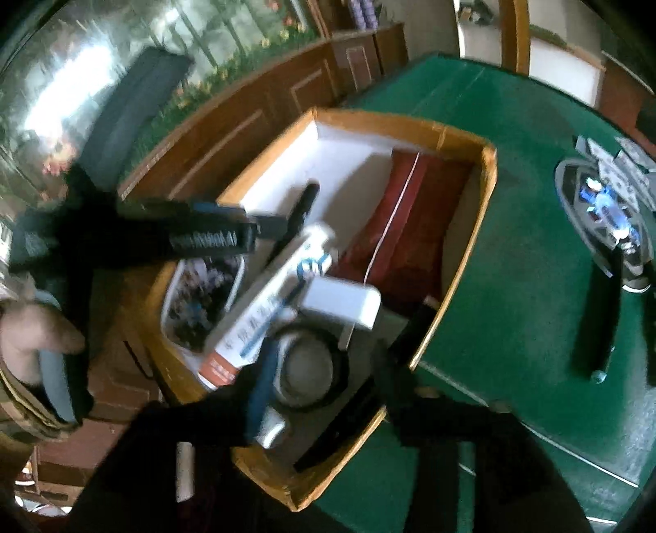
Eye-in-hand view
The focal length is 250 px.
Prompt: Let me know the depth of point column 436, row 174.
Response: ~0.192 m

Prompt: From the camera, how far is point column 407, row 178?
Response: ~0.195 m

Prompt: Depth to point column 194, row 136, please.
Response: ~0.676 m

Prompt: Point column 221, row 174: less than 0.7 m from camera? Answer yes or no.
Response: No

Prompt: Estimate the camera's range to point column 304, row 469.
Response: ~0.124 m

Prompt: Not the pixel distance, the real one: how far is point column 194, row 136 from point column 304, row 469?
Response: ~0.921 m

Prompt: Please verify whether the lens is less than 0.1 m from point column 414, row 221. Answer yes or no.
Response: No

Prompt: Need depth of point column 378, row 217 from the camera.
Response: ~0.184 m

